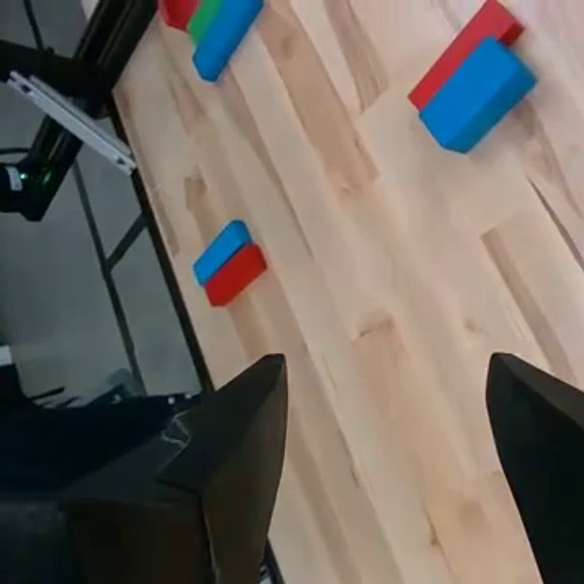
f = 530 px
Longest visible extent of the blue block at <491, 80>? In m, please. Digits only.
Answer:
0.061
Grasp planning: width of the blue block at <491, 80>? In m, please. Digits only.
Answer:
0.037
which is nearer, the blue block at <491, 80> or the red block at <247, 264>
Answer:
blue block
